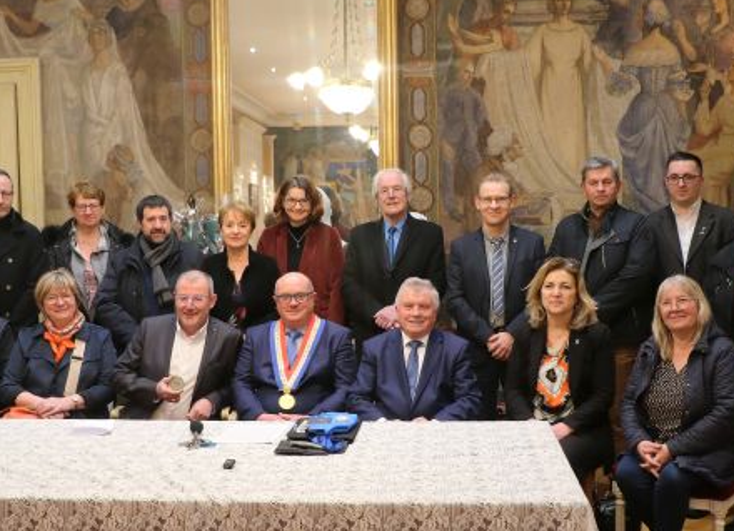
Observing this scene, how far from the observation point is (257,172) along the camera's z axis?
6.92 m

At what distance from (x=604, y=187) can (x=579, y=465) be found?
57.1 inches

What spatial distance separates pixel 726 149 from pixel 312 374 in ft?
11.5

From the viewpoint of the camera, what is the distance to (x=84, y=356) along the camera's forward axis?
485cm

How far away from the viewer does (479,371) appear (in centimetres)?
488

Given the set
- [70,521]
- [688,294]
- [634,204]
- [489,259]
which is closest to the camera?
[70,521]

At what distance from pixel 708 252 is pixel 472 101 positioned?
219 cm

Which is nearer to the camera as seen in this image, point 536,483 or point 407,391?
point 536,483

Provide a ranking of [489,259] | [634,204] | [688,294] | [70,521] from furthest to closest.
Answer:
[634,204] → [489,259] → [688,294] → [70,521]

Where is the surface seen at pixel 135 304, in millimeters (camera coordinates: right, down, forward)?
(-1200, 204, 5246)

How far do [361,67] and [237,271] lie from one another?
2243 mm

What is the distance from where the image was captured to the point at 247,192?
695 centimetres

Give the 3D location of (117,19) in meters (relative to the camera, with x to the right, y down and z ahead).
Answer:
(-1.73, -1.71, 7.04)

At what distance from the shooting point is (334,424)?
3.61 m

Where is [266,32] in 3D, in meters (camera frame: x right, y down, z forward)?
(-0.69, -1.59, 6.88)

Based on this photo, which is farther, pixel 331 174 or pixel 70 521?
pixel 331 174

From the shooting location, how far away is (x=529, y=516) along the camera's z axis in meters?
2.86

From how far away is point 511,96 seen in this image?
6.68 meters

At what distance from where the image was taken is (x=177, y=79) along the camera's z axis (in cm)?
699

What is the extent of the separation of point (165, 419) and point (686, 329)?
7.66 feet

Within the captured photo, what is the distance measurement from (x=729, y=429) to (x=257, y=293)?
2.35 metres

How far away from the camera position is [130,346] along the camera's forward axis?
4802mm

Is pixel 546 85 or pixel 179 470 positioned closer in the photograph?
pixel 179 470
